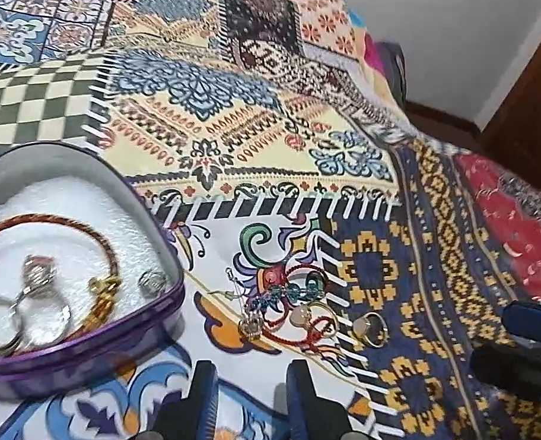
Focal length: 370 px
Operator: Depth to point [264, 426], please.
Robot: 11.7 cm
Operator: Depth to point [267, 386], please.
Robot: 13.1 cm
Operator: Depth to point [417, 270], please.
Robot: 20.6 cm
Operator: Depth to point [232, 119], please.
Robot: 20.3 cm
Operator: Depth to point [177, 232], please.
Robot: 16.9 cm
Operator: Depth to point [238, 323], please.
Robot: 15.0 cm
